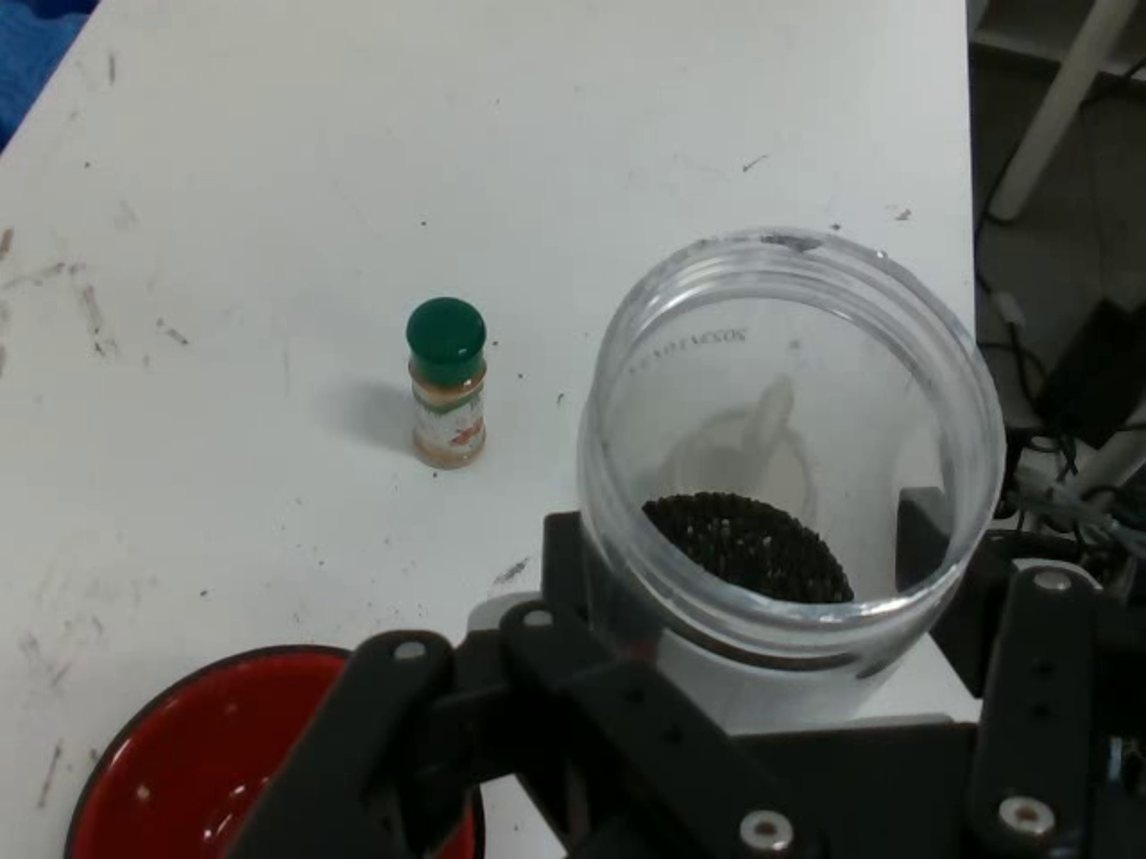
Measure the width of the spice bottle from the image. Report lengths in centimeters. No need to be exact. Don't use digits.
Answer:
three centimetres
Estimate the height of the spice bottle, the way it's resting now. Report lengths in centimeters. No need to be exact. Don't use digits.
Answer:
ten centimetres
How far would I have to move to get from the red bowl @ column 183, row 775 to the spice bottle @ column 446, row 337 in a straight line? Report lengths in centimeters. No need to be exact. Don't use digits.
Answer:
twenty-one centimetres
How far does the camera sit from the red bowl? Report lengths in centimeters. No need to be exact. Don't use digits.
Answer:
forty-four centimetres
